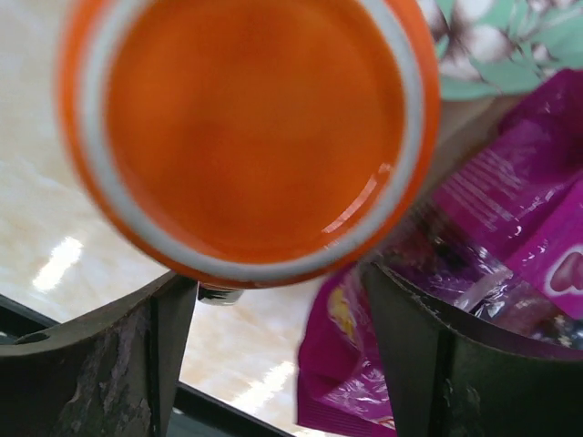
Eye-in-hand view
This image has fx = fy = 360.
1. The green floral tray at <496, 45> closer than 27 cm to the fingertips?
Yes
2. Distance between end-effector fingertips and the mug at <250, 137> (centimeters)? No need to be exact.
8
